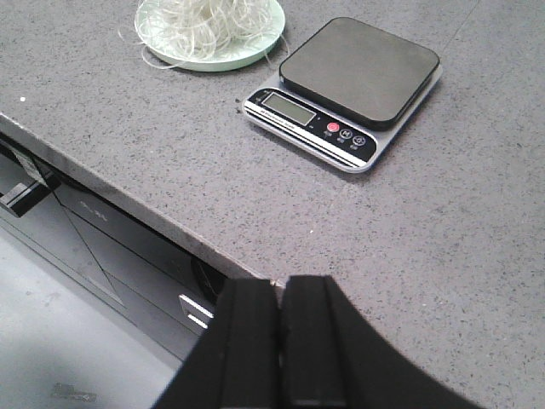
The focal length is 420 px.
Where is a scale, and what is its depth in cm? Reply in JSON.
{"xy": [339, 98], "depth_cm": 41.9}
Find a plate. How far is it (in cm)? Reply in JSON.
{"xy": [239, 54], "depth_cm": 49.7}
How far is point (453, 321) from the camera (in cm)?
32.4
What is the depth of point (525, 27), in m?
0.574
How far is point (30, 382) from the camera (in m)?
1.022
